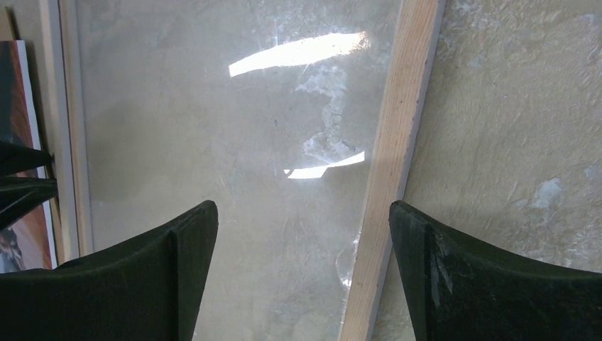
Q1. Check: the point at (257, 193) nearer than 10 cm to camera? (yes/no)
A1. No.

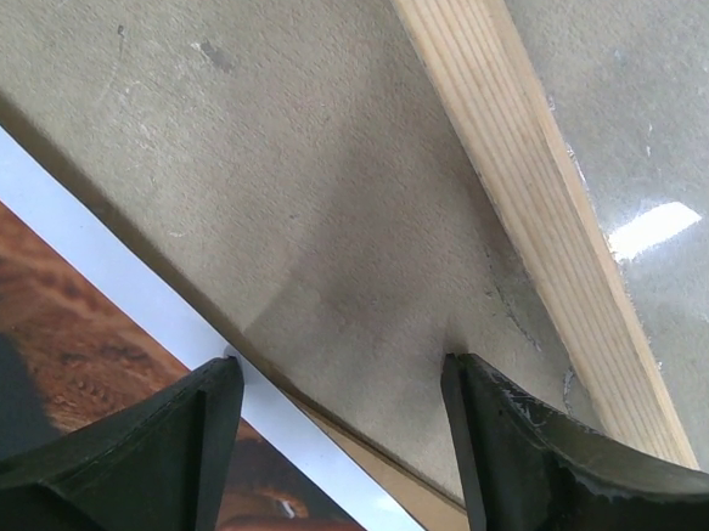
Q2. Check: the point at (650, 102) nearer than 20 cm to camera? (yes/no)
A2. Yes.

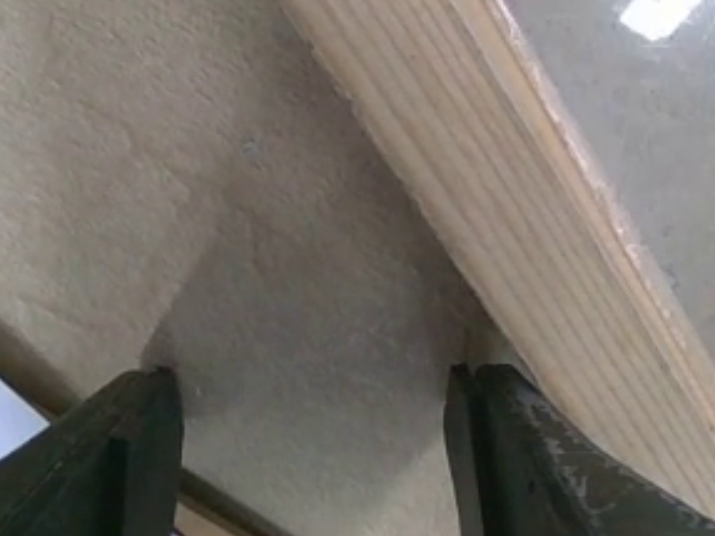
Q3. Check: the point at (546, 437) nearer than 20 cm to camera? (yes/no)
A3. Yes.

